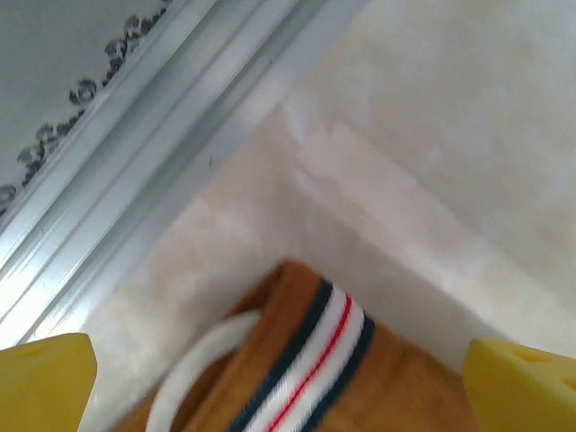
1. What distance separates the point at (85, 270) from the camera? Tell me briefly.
Approximately 0.126 m.
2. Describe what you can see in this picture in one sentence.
Between two yellow gripper fingers is a brown fabric item with a navy, white and red stripe and a white cord or handle, lying on a pale marbled surface beside a silvery ridged metal strip and a grey panel with a dark ornamental border.
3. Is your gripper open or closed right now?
It is open, with its two yellow fingers far apart.
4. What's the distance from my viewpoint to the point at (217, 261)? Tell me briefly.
About 0.120 m from the camera.
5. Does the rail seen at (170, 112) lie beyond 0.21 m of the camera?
no
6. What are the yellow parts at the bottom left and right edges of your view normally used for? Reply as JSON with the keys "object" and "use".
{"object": "gripper fingers", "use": "grasping and holding objects"}
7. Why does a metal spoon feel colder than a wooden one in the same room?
Metal conducts heat away from your hand faster than wood does.
